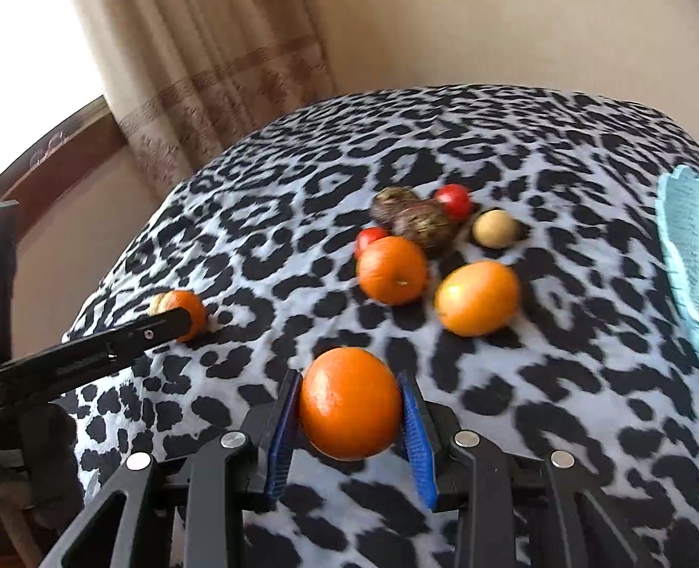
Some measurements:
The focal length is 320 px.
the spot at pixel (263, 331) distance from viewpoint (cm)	21
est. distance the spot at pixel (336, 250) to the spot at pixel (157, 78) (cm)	69
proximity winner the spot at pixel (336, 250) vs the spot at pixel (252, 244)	spot at pixel (336, 250)
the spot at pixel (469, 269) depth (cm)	16
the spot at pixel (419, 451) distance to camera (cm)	8
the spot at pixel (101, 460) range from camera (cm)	16
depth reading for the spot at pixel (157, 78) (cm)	53
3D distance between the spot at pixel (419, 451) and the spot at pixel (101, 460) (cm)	24
